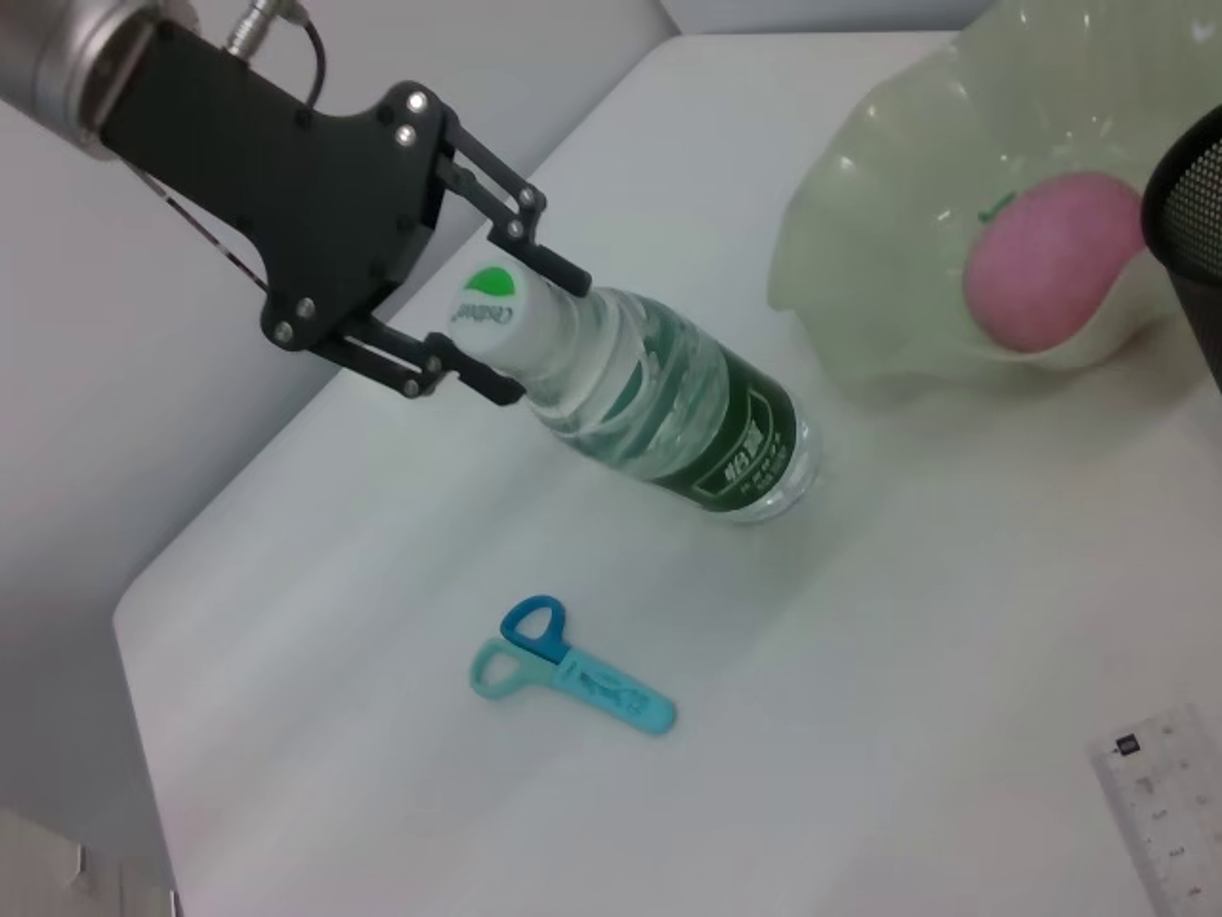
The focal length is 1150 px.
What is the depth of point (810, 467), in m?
0.464
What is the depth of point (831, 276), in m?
0.483
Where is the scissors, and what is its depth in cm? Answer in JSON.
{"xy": [548, 663], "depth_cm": 48.3}
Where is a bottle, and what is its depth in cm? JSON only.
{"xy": [621, 377], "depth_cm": 37.5}
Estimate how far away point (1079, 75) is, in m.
0.486
